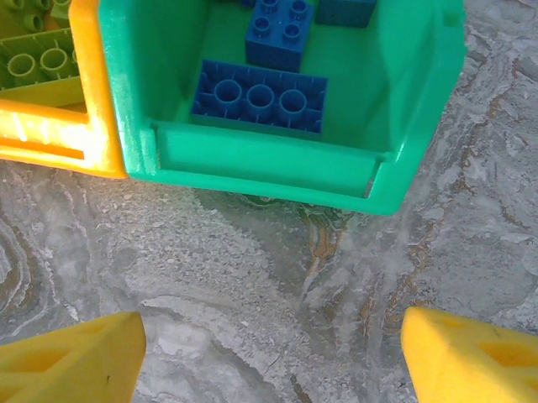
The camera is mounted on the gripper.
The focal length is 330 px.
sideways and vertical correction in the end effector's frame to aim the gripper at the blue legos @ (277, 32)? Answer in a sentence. The sideways and vertical offset from the gripper's axis to the blue legos @ (277, 32) is 0.4 centimetres right and 8.0 centimetres up.
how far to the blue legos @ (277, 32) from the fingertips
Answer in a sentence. The gap between the jaw tips and the blue legos @ (277, 32) is about 14.9 centimetres.
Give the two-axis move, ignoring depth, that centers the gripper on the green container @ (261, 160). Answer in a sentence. Lining the jaws up with the green container @ (261, 160) requires a translation of 0.4 centimetres left and 3.0 centimetres up.
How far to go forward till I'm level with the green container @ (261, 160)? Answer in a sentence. The fingertips would draw level with the green container @ (261, 160) after a forward move of 6.0 centimetres.
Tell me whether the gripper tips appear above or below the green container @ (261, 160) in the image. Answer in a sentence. The gripper tips appear below the green container @ (261, 160) in the image.
